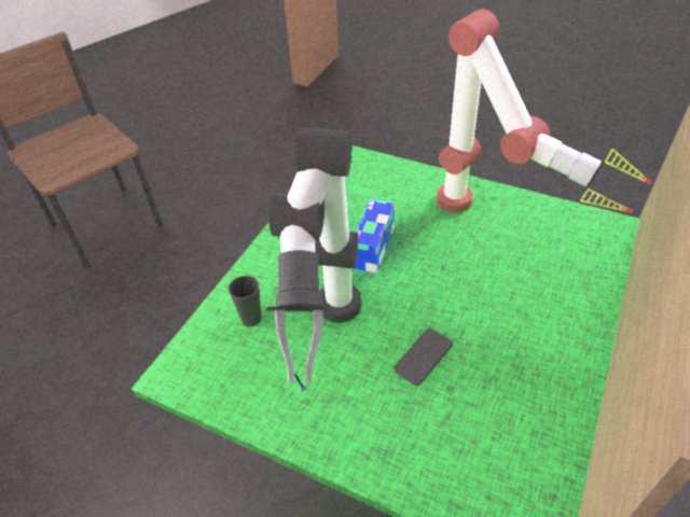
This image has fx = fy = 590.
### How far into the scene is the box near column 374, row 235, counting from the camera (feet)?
4.6

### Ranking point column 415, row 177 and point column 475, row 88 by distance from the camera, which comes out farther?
point column 415, row 177

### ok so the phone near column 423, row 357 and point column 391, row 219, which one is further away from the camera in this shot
point column 391, row 219

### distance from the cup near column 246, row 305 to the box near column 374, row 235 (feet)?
1.2

